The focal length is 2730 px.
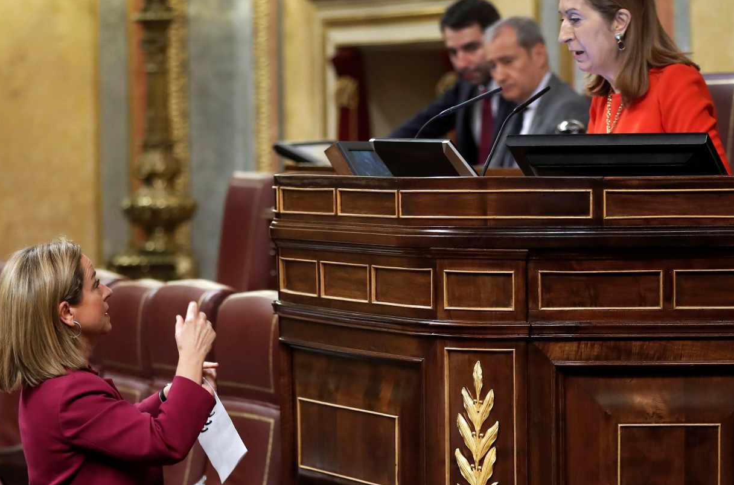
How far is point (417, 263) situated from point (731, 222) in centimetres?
58

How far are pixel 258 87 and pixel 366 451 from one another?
31.6ft

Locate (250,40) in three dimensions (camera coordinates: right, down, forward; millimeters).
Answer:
(-641, -1109, 14973)

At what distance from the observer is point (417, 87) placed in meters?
14.4

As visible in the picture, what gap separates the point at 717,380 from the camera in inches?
191

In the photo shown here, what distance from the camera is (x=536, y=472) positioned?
4865 millimetres

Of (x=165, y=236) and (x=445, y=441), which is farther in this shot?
(x=165, y=236)

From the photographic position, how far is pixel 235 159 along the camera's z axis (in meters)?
15.3

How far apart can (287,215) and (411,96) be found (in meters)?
8.81

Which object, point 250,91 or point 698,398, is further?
point 250,91

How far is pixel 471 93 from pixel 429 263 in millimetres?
4587

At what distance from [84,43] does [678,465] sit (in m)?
11.0

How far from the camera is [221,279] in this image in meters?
10.5

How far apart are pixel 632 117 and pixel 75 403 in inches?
59.9

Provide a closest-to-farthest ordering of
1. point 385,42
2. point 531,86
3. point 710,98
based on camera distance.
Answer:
point 710,98, point 531,86, point 385,42

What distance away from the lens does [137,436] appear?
4.65 m

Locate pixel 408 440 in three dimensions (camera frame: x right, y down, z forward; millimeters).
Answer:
(78, 370, 5105)

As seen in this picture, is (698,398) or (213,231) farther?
(213,231)

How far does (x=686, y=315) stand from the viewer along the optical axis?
4807 millimetres

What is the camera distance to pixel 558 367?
482 centimetres

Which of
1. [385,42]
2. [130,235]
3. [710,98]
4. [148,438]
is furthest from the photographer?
[130,235]

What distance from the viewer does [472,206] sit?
482 cm

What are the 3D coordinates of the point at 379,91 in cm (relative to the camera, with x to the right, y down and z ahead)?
(7, -79, 1433)
